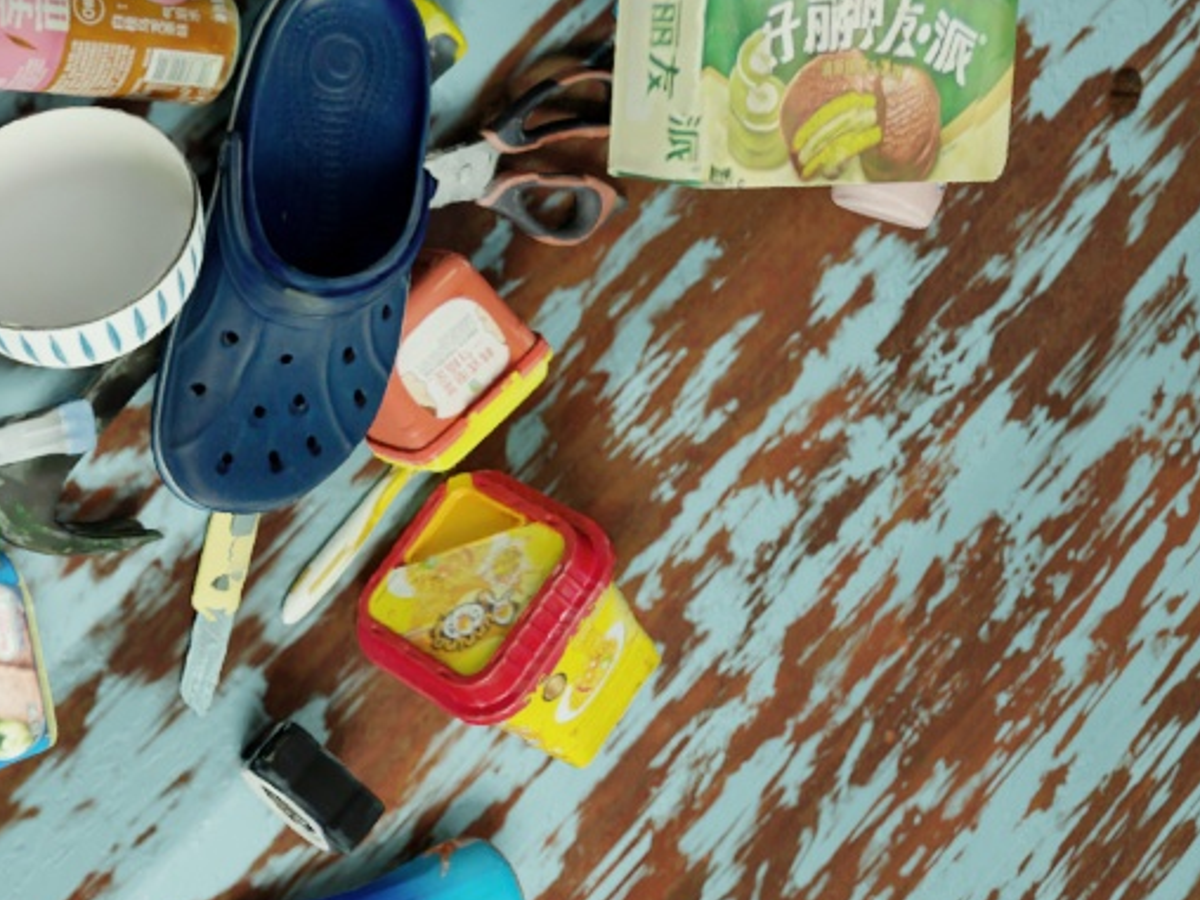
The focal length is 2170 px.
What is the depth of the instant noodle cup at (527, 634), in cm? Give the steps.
Edges: (399, 534), (637, 694)
True size ≈ 14.4 cm
Size in the image = √((637 − 399)² + (694 − 534)²) = 287 px
Distance = focal length × true size / size in the image = 2170 × 14.4 / 287 = 108.9 cm
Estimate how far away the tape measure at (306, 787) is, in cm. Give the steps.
Edges: (256, 738), (364, 840)
True size ≈ 7.2 cm
Size in the image = √((364 − 256)² + (840 − 738)²) = 149 px
Distance = focal length × true size / size in the image = 2170 × 7.2 / 149 = 104.9 cm
